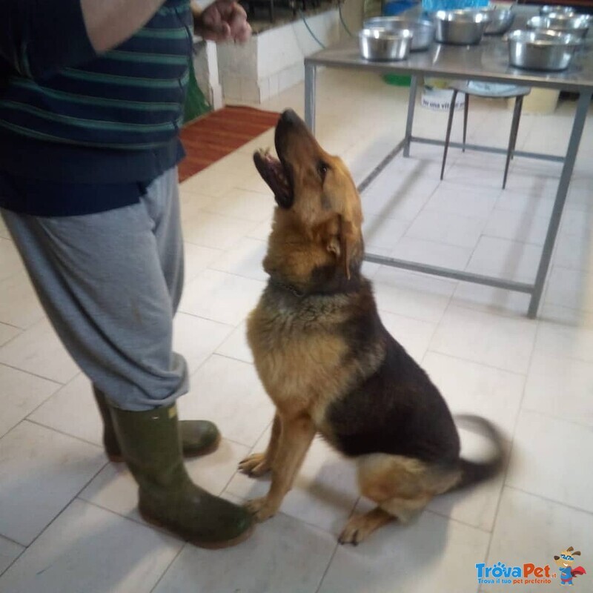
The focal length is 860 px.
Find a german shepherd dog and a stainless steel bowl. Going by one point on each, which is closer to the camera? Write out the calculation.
German shepherd dog: pixel (340, 353), depth ≈ 180.4 cm
Stainless steel bowl: pixel (542, 50), depth ≈ 241.1 cm
Depths: 180.4 < 241.1
Answer: german shepherd dog
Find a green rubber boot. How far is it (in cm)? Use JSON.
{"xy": [174, 482], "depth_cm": 185.7}
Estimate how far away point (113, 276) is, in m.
1.542
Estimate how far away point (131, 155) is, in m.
1.500
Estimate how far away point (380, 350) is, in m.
1.838
